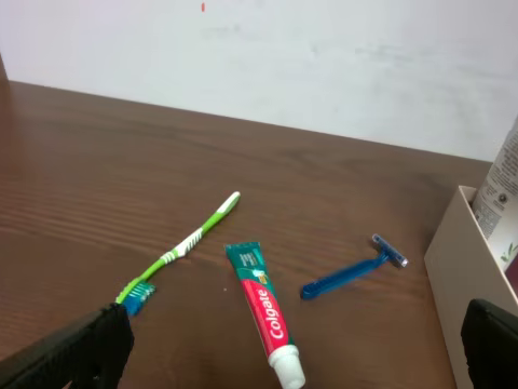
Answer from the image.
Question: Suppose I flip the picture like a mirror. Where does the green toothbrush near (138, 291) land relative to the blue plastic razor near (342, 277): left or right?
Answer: right

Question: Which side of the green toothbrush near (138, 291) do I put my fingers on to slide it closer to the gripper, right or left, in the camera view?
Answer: left

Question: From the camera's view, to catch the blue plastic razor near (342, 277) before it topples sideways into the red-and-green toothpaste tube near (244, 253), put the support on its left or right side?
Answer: left

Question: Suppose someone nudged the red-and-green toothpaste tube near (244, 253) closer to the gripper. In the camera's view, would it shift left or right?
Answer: right

